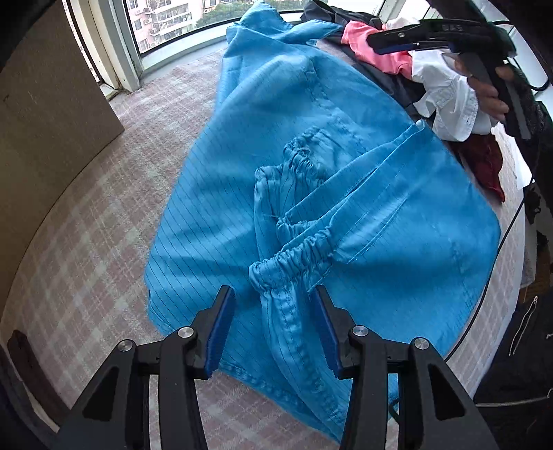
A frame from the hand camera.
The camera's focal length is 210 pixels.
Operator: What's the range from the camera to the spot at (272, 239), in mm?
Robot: 145 mm
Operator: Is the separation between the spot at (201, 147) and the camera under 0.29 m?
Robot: yes
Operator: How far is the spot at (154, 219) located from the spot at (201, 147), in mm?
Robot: 75 mm
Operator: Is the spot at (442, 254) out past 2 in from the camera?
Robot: yes
